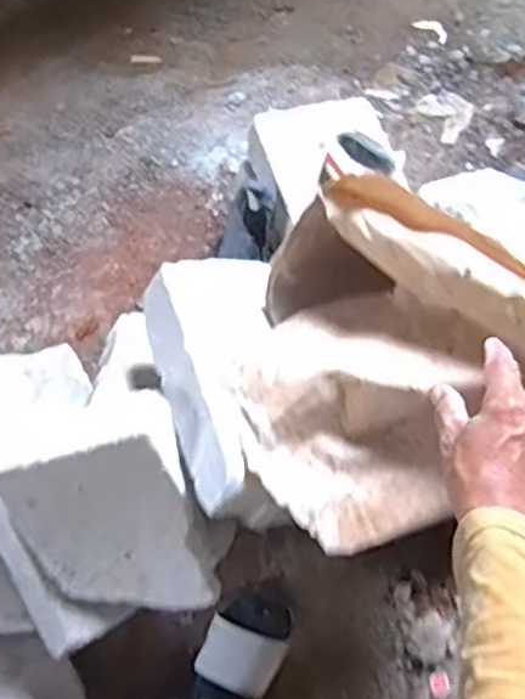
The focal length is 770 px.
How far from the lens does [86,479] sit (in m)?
0.792

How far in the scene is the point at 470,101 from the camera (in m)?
1.456

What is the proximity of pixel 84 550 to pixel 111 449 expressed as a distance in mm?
155

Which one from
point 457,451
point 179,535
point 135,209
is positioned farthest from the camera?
point 135,209

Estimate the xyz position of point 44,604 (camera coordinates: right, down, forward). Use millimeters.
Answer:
(-260, 304, 927)

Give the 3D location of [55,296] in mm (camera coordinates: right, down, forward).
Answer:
(-332, -86, 1220)

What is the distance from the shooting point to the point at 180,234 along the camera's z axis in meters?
1.295

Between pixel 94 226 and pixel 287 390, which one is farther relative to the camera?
pixel 94 226

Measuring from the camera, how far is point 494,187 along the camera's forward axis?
1188mm

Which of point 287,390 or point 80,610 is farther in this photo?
point 80,610

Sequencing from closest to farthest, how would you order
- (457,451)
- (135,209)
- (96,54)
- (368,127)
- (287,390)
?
(457,451)
(287,390)
(368,127)
(135,209)
(96,54)

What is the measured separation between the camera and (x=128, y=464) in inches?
30.67

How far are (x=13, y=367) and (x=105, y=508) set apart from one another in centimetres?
28.0

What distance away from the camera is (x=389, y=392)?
2.397 feet

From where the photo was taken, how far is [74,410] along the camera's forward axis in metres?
1.026

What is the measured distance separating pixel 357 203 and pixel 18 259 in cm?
77.6

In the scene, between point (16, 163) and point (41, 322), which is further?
point (16, 163)

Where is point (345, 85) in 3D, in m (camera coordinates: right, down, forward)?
(0.162, -0.514, 1.474)

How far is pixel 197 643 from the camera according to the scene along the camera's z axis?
3.537 feet

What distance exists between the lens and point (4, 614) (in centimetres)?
102.7

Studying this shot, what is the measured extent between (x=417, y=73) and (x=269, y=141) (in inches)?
22.07

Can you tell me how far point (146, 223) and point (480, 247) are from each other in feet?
2.472

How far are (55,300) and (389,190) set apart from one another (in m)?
0.660
